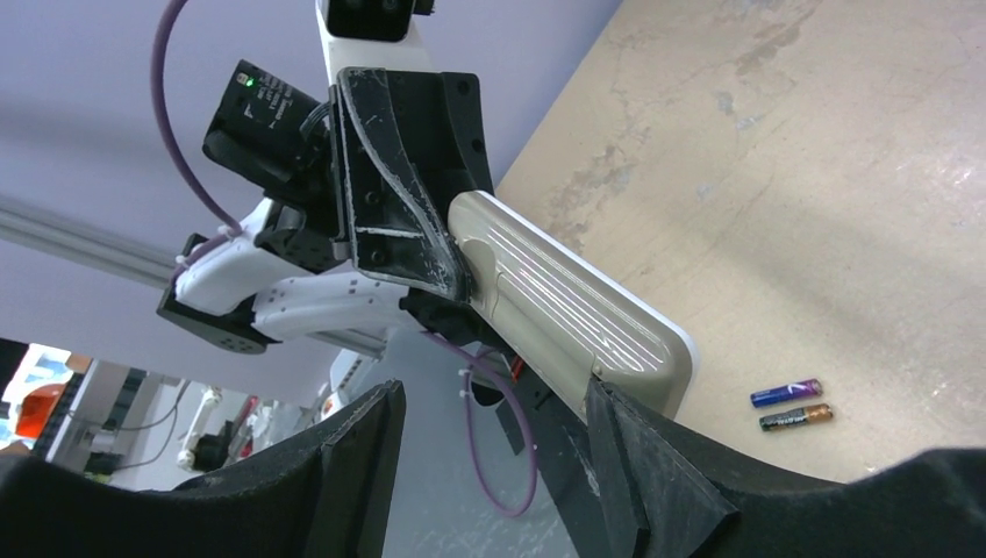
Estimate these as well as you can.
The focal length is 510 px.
Input: Along the approach direction, how far is the battery at (x=816, y=413) past the fingertips? Round it.
Output: About 7 cm along the axis.
Input: Quick one: lateral offset from the jaws to the battery at (x=816, y=413)? Round it.
Output: Just about 20 cm right.
